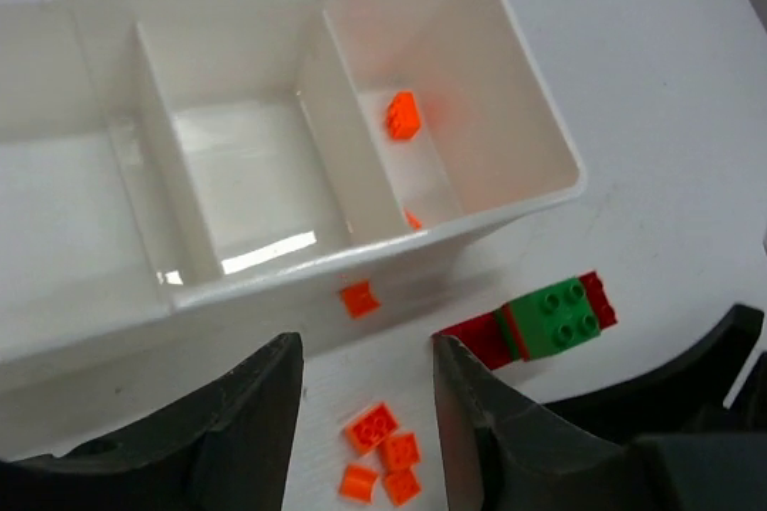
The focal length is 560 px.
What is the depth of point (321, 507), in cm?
27.4
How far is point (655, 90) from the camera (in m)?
0.457
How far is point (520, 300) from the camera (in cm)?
26.8
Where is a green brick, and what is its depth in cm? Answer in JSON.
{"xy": [556, 320], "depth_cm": 26.1}
